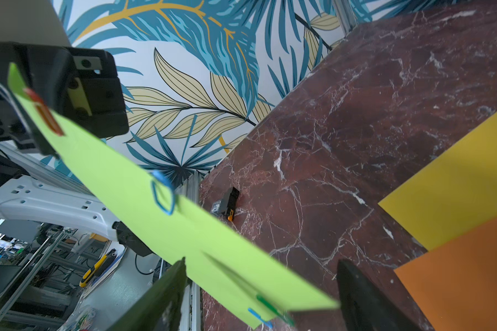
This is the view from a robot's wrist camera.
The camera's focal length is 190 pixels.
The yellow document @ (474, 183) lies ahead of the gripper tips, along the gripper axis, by 10.2 centimetres.
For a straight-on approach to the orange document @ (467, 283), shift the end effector 17.5 centimetres to the right and 6.9 centimetres down.
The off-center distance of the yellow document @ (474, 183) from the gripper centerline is 22.0 centimetres to the right.
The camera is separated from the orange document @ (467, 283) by 15.8 centimetres.
